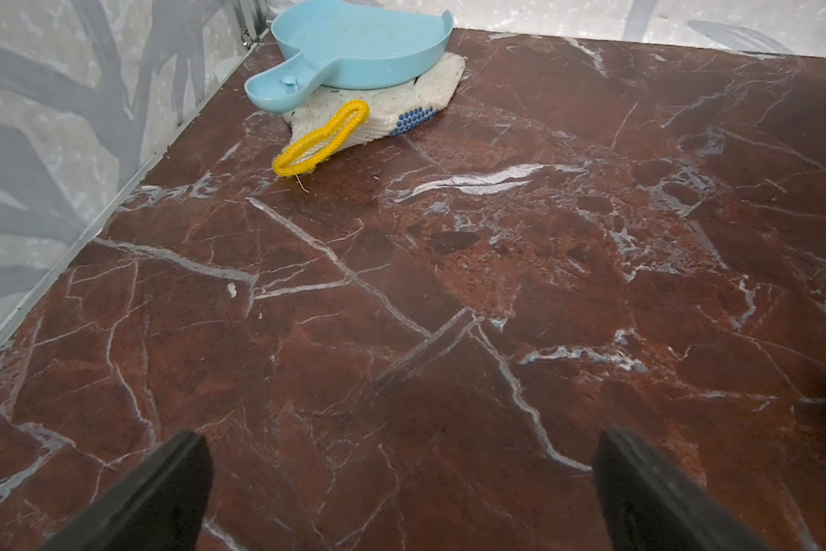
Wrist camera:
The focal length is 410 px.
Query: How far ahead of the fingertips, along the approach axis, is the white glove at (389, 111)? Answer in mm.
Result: 233mm more.
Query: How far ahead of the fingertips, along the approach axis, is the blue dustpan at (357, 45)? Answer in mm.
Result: 312mm more.
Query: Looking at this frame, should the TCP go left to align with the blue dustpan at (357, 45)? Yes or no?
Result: yes
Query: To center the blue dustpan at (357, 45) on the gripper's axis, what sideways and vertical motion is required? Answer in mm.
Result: Shift 37mm to the left and 56mm up.
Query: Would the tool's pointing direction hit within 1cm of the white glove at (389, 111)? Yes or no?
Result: no
